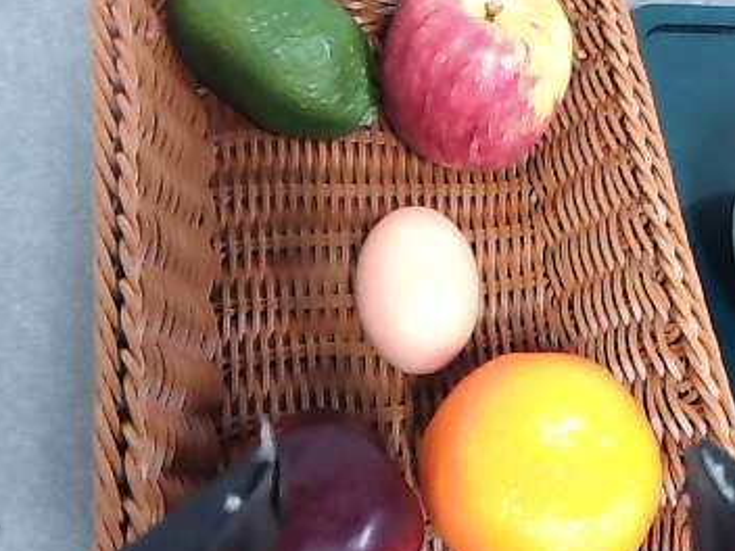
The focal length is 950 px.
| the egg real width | 43mm |
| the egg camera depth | 322mm |
